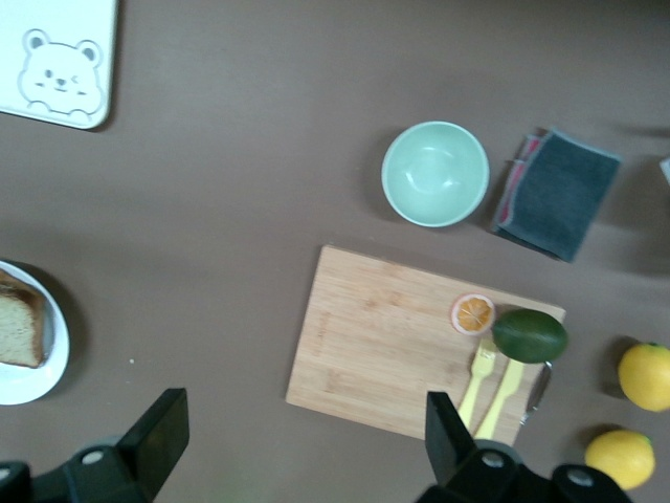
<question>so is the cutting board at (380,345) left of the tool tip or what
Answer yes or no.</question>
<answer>no</answer>
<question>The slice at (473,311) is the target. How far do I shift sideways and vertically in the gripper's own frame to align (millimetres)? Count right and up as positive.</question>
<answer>(192, -59)</answer>
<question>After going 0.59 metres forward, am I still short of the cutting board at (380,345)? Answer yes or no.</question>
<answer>no</answer>
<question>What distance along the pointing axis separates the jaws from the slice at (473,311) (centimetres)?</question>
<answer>35.9</answer>
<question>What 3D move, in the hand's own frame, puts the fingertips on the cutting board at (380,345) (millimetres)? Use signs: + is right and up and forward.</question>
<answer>(73, -110, 378)</answer>
